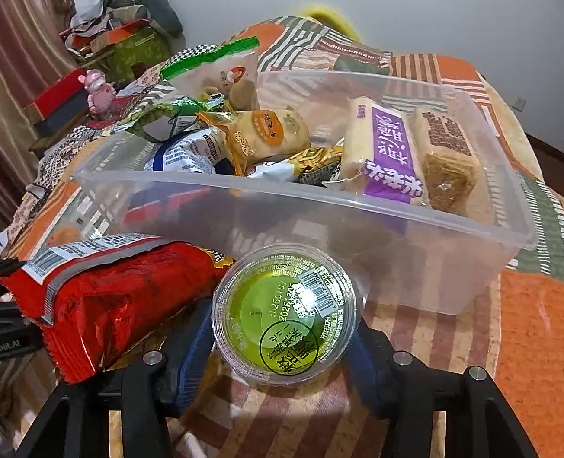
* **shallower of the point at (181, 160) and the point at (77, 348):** The point at (77, 348)
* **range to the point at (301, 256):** 10.5 cm
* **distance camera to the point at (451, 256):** 8.5 cm
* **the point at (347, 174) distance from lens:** 11.5 cm
